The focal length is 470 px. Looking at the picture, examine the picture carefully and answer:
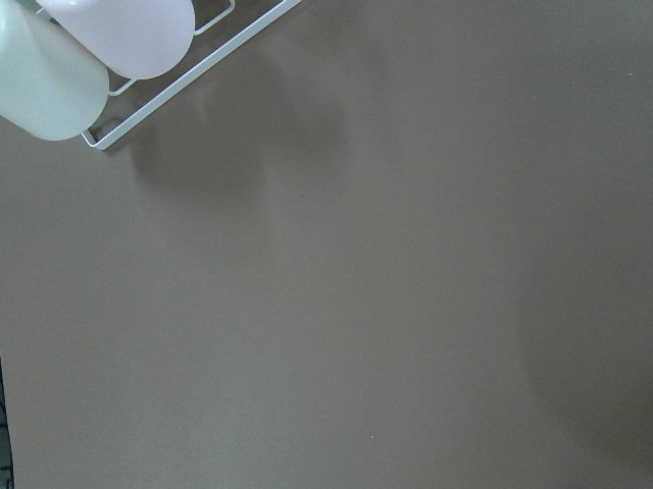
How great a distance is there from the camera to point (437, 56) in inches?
15.23

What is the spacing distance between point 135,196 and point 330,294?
193 millimetres

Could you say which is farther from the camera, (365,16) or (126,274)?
(126,274)

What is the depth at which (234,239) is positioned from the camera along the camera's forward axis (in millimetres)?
408

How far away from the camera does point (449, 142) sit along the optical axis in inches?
15.17

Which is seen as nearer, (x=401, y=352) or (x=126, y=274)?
(x=401, y=352)

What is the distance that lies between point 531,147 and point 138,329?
1.196ft

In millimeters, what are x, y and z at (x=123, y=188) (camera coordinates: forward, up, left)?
(421, 52, 180)

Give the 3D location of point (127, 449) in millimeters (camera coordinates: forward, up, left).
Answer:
(419, -179, 177)

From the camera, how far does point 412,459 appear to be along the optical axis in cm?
38.8

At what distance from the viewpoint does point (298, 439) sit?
0.40m

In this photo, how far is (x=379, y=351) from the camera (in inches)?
15.42

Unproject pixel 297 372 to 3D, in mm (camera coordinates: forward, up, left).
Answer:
(400, -106, 25)

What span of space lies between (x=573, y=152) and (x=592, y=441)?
0.23 m

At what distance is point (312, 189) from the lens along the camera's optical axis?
1.311ft

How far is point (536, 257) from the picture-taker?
14.82 inches

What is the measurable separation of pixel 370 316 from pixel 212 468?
0.19 meters

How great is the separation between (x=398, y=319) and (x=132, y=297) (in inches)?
9.17

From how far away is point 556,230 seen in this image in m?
0.37

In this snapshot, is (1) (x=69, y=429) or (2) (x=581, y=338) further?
(1) (x=69, y=429)

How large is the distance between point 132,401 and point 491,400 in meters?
0.31
